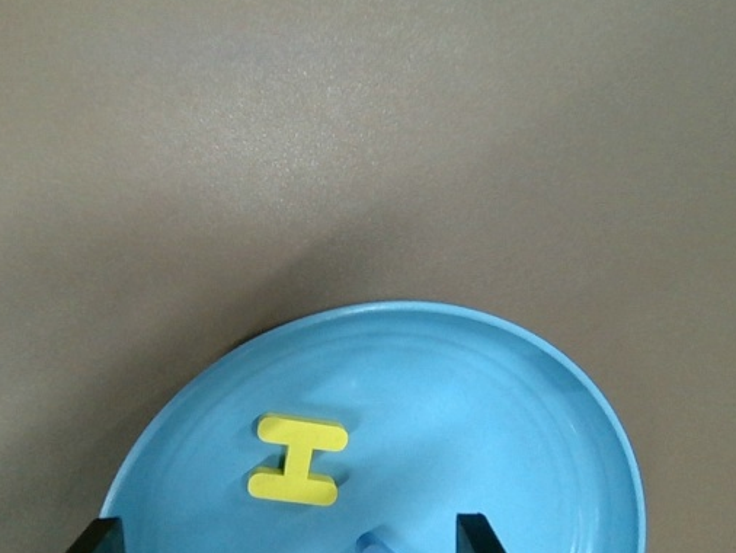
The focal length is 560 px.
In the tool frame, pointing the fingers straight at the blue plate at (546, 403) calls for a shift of 9cm right and 2cm up.
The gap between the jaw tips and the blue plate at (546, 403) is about 10cm.
